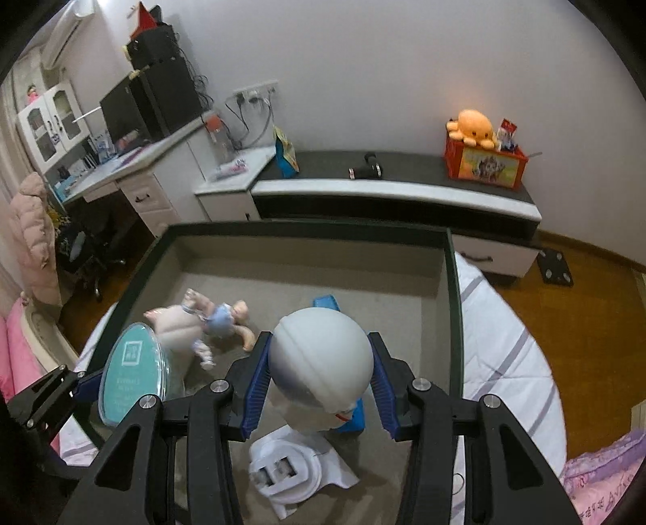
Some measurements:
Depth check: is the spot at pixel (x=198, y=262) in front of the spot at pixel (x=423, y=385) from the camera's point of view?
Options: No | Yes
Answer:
No
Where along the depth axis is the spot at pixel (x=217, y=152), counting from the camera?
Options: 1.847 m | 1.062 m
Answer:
1.062 m
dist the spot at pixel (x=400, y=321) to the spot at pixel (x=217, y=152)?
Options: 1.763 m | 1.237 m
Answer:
1.237 m
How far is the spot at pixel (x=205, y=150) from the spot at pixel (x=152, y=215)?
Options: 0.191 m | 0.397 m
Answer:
0.397 m
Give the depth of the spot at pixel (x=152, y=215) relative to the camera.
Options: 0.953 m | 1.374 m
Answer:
0.953 m
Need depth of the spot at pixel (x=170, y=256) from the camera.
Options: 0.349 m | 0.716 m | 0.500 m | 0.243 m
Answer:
0.243 m
